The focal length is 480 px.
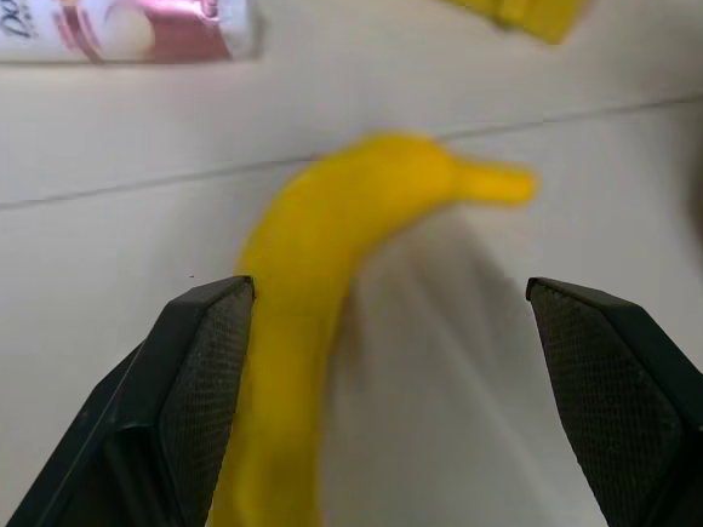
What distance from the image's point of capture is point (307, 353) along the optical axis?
4.19 inches

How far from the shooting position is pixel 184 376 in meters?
0.07

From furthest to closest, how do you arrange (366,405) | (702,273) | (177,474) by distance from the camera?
(702,273) > (366,405) > (177,474)

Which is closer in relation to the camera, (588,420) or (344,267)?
(588,420)

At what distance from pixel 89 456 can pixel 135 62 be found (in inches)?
7.19

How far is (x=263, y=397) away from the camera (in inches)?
3.78

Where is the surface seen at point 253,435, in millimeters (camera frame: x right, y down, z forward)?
(-19, 33, 92)

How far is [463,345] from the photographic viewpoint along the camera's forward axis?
0.433ft

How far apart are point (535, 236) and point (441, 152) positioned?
43mm

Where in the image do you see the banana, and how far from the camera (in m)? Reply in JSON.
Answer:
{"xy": [326, 245], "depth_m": 0.119}

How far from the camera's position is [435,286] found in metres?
0.14

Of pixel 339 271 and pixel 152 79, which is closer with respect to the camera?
pixel 339 271

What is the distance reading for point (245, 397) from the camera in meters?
0.10

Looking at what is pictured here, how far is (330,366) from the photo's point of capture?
12.6 cm

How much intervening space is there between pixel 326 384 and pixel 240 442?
35 mm

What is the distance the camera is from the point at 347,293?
0.14 meters

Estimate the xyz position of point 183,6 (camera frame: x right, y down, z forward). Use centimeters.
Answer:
(-6.3, -9.7, 17.6)
